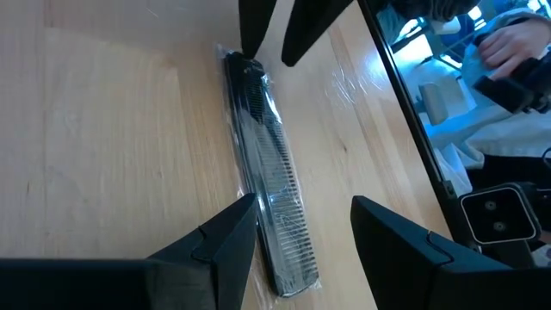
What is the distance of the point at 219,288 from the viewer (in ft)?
0.201

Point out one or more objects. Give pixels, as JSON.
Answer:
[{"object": "table", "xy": [104, 129]}]

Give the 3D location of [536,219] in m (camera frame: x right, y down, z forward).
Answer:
(0.210, 0.049, 0.223)

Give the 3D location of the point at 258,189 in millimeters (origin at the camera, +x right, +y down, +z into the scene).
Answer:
(-9, 14, 127)

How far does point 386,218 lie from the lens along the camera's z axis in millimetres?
83

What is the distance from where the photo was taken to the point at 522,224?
227mm

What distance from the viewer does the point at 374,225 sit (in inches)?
3.33

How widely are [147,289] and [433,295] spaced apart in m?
0.056

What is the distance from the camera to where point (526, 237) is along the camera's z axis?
0.227m

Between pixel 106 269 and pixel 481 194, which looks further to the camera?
pixel 481 194

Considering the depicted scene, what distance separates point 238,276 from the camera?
0.079m

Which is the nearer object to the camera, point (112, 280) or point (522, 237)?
point (112, 280)

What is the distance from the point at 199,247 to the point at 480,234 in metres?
0.272

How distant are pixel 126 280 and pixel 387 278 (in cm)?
6.8

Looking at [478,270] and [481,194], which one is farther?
[481,194]

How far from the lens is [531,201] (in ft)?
0.759

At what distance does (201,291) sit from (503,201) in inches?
10.80

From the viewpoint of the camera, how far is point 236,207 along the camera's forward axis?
0.299ft
